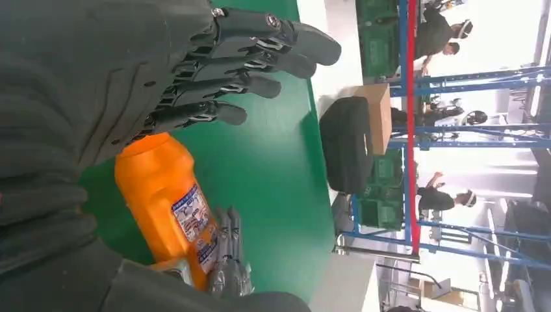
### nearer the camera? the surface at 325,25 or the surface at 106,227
Checking the surface at 325,25 against the surface at 106,227, the one with less depth is the surface at 106,227.

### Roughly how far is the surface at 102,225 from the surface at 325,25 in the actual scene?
The surface at 325,25 lies at a distance from the surface at 102,225 of about 84 cm.

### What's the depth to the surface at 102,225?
The estimated depth of the surface at 102,225 from the camera is 27 cm.

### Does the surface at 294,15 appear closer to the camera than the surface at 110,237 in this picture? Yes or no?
no

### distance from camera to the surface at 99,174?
The camera sees the surface at 99,174 at a depth of 27 cm.

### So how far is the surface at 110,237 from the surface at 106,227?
The real-world distance between the surface at 110,237 and the surface at 106,227 is approximately 1 cm.

